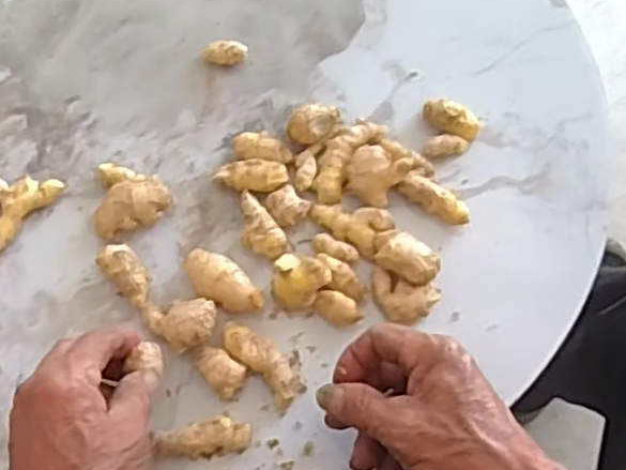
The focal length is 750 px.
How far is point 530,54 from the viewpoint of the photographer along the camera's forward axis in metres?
0.596

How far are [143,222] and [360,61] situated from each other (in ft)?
0.695

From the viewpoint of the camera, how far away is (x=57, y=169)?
54.0 cm

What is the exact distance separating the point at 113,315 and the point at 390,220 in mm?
200

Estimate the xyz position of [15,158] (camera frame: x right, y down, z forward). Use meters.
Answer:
(-0.222, -0.057, 0.545)

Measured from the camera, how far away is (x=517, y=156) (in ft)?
1.837

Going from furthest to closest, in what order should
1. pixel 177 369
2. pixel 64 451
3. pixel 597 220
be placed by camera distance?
pixel 597 220
pixel 177 369
pixel 64 451

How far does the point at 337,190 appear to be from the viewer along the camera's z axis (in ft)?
1.744

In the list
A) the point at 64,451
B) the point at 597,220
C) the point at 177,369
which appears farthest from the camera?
the point at 597,220

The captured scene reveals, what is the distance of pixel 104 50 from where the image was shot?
1.915 feet

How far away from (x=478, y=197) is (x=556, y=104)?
0.333 feet

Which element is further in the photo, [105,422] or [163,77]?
[163,77]

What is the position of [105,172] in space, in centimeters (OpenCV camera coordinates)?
(-14.9, -4.5, 52.8)

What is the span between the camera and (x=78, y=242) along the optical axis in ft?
1.727

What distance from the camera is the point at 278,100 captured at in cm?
57.2

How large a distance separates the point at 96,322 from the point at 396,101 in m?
0.275

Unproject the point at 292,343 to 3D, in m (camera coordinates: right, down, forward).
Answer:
(-0.014, 0.071, 0.501)

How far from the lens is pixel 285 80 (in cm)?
57.9

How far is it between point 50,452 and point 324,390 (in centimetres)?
15.6

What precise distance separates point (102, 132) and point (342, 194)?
0.188 m

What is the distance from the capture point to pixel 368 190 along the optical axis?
1.718 ft

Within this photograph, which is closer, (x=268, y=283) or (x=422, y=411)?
(x=422, y=411)

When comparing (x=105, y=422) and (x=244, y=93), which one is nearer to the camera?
(x=105, y=422)
